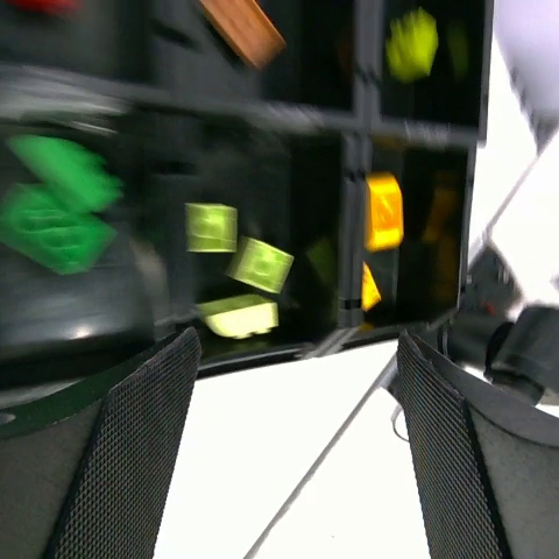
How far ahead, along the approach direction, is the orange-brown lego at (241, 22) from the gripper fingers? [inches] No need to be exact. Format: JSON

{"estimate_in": 10}

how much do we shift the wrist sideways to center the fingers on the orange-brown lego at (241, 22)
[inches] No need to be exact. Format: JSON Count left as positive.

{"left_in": 2}

